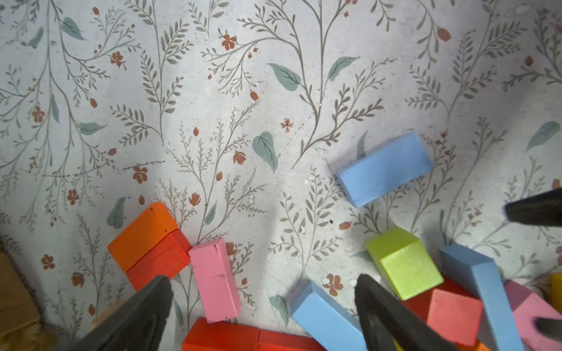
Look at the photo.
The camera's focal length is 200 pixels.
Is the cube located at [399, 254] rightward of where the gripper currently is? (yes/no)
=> yes
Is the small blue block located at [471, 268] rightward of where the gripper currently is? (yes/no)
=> yes
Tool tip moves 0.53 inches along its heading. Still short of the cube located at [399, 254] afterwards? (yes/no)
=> yes
